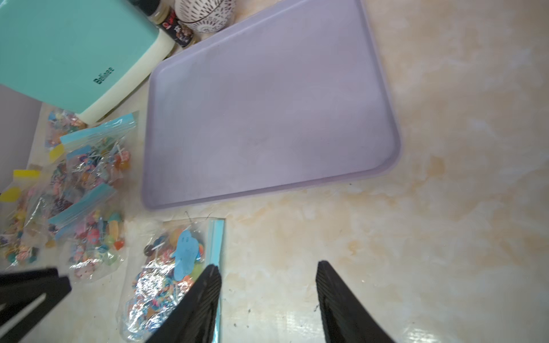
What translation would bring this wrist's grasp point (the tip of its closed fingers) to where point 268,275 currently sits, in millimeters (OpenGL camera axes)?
(-1, -76, -143)

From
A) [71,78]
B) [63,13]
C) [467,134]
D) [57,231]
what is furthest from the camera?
[57,231]

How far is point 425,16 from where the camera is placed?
9.18 inches

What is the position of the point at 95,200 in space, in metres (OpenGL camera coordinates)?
(-0.316, -0.059, -0.351)

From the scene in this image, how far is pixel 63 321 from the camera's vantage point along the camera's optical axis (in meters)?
0.354

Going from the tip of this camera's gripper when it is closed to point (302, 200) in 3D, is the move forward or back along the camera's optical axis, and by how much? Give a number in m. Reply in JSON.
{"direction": "forward", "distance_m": 0.147}

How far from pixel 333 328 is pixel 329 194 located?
6.46 inches

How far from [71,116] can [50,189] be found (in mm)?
166

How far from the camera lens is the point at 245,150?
28.4 cm

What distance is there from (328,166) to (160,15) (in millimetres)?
340

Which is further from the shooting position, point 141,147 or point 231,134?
point 141,147

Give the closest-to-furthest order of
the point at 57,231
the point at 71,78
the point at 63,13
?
the point at 63,13, the point at 71,78, the point at 57,231

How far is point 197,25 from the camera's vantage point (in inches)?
12.01

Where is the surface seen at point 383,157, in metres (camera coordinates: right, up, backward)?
(0.130, 0.009, -0.217)

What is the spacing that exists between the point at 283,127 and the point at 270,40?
14.6 centimetres

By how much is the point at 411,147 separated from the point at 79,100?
564 millimetres

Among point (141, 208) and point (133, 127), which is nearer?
point (141, 208)

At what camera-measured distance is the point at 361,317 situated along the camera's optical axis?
62mm

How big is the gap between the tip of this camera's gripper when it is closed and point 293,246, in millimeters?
148

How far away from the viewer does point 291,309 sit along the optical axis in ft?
0.727

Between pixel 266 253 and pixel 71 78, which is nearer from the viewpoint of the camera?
pixel 266 253

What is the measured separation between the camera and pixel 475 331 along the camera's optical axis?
0.543ft

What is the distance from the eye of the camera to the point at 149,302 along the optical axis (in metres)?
0.293

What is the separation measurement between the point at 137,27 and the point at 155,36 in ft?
0.092

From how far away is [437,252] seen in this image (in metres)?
0.185

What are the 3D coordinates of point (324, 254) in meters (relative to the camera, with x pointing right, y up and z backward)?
(0.065, -0.094, -0.221)

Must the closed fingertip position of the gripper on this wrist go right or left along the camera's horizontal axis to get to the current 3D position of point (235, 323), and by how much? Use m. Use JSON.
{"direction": "left", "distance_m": 0.042}
